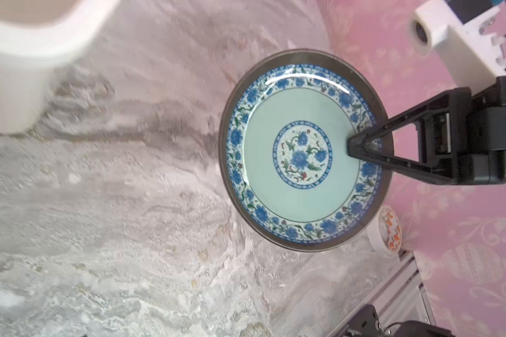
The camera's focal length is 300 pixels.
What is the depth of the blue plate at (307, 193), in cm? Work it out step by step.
Real size ~ 15.0 cm
Edges: (298, 50), (309, 250)
Size in pixels = sqrt((309 - 298)**2 + (250 - 50)**2) = 200 px
Depth = focal length * real size / size in pixels = 300 * 15.0 / 200 = 22.5 cm
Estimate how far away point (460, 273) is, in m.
0.618
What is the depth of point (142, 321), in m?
0.312
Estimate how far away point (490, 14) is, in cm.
22.0
